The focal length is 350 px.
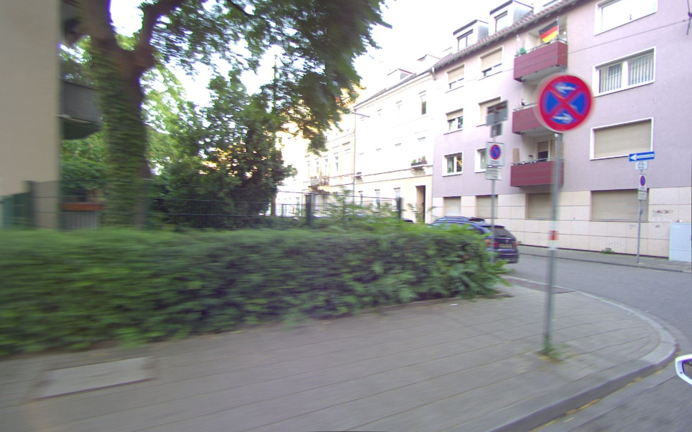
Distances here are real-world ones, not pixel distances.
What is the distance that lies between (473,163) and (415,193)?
5.94 metres

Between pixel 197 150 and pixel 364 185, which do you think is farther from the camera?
pixel 364 185

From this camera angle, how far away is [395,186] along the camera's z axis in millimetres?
29250

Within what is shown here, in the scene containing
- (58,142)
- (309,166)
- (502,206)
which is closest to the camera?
(58,142)

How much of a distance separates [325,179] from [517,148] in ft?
76.2

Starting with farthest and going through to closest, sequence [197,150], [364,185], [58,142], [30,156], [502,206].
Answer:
[364,185] → [502,206] → [197,150] → [58,142] → [30,156]

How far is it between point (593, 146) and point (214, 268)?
60.4 feet

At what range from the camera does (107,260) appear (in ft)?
11.5

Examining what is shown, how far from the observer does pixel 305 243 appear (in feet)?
15.3

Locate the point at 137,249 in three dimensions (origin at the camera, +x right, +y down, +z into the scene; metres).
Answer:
(-2.16, 0.30, 3.63)

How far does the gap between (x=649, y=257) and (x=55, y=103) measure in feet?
64.5

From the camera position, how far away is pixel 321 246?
4.78m

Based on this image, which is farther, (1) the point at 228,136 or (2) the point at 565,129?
(1) the point at 228,136

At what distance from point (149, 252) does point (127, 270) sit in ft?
1.04

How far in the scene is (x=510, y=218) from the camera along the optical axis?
19980 millimetres

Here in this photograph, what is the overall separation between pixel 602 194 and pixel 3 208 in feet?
67.9

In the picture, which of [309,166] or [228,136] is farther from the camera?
[309,166]

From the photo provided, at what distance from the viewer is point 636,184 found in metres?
13.2

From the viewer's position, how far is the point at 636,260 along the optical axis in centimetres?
1308

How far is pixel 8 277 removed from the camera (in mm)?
3123

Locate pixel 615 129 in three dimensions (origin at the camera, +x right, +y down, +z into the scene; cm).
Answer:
(1171, -374, 1556)

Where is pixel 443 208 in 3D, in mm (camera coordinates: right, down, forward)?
(6561, -653, 24592)

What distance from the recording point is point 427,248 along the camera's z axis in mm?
5783
